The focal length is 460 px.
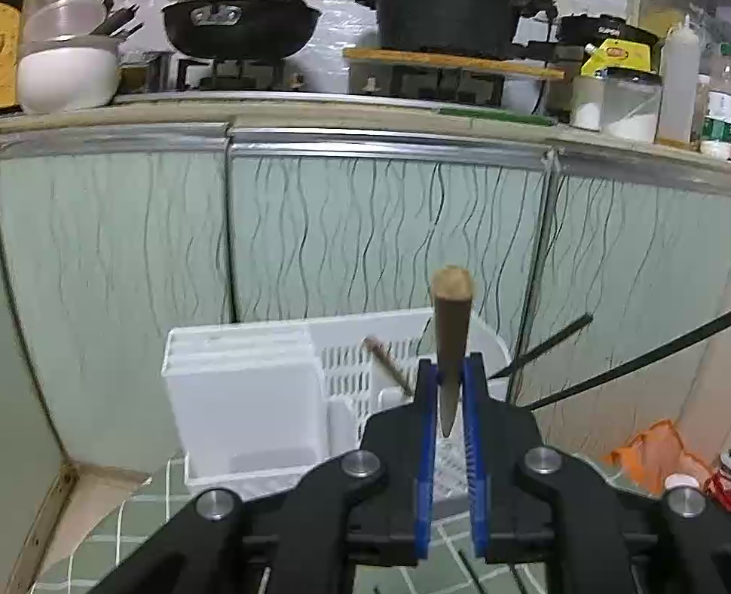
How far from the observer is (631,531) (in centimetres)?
5.9

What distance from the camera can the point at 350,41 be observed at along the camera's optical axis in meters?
1.028

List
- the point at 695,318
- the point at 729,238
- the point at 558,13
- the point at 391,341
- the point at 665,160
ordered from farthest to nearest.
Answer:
the point at 558,13, the point at 695,318, the point at 729,238, the point at 665,160, the point at 391,341

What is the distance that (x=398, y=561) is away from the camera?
0.215 feet

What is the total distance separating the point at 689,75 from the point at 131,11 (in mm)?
936

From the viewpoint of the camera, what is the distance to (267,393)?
0.298 m

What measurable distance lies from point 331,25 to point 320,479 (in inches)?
46.02

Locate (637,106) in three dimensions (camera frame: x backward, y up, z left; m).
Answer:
(-0.619, 0.313, -0.440)

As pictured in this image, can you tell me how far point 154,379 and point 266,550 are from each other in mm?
763

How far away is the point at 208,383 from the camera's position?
288mm

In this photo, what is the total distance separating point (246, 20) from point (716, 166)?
0.847 meters

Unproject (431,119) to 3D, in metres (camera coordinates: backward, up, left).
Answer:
(-0.576, 0.234, -0.083)

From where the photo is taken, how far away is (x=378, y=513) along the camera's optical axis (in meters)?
0.071

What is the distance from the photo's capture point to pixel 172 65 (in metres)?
0.925

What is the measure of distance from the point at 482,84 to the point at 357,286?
1.674 feet

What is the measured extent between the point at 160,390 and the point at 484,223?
604mm

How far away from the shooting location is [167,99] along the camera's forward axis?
623 mm

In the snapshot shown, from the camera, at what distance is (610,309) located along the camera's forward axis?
691 millimetres

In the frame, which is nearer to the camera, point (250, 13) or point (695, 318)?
point (250, 13)

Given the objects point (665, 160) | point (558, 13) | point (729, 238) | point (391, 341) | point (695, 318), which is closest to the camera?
point (391, 341)

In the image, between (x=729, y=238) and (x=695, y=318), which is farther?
(x=695, y=318)

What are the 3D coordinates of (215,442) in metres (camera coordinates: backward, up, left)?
(-0.305, -0.102, 0.108)

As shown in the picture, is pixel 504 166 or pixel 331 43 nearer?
pixel 504 166
